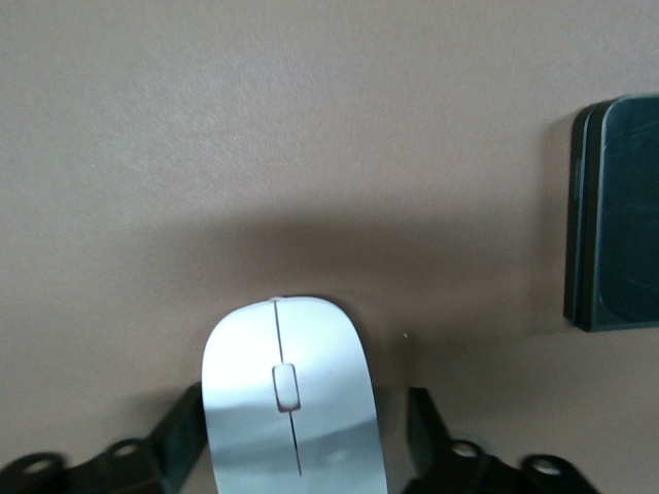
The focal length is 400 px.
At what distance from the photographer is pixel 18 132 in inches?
4.93

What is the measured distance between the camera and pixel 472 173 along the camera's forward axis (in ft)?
0.458

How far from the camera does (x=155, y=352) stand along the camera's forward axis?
0.468 ft

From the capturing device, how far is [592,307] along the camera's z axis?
138mm

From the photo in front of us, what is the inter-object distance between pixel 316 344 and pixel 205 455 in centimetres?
6.7

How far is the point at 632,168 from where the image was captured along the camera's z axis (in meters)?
0.129

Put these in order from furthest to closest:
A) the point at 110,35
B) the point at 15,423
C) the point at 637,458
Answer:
the point at 637,458
the point at 15,423
the point at 110,35

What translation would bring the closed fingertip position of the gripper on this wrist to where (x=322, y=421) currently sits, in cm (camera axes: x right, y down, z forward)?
(0.7, -0.6, -3.2)

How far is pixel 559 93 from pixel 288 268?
4.40 inches

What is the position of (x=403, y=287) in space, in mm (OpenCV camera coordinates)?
(26, 13, 145)

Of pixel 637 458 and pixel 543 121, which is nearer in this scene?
pixel 543 121

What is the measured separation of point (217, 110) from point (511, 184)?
0.104 meters

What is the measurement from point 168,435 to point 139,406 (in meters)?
0.034

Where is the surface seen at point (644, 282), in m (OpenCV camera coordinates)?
(0.107, 0.011, 0.136)

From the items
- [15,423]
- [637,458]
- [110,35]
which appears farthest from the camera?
[637,458]

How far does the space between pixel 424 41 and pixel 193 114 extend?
7.9 centimetres

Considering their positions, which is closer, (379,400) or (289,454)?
(289,454)

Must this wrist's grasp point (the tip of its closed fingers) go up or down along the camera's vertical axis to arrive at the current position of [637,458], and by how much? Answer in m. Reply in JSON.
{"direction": "down", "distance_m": 0.025}

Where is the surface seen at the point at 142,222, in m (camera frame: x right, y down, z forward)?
(-0.064, -0.010, 0.134)

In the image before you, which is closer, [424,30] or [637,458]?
[424,30]

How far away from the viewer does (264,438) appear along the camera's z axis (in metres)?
0.132

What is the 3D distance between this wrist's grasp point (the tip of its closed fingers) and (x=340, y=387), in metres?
0.038

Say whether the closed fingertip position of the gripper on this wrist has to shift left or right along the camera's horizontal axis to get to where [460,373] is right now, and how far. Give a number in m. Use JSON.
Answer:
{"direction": "right", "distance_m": 0.060}

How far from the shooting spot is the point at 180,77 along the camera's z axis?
0.414ft

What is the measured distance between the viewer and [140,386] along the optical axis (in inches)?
5.69

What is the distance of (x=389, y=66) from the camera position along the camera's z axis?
13.1 cm

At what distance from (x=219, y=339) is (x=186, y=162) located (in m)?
0.060
